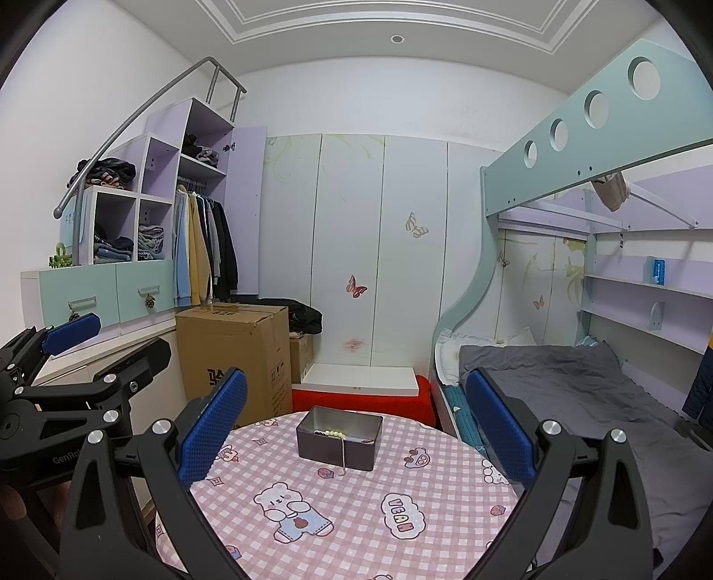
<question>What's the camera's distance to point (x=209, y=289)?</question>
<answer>Roughly 131.2 centimeters.</answer>
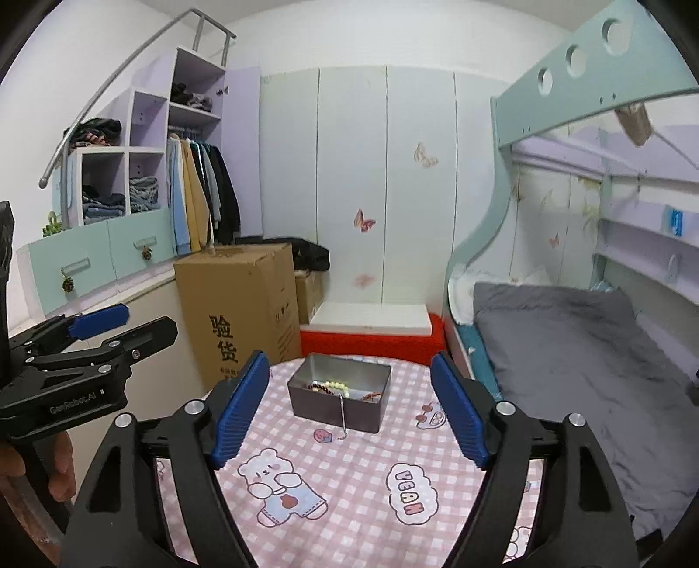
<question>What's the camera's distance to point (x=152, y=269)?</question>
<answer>Roughly 95.3 centimeters.</answer>
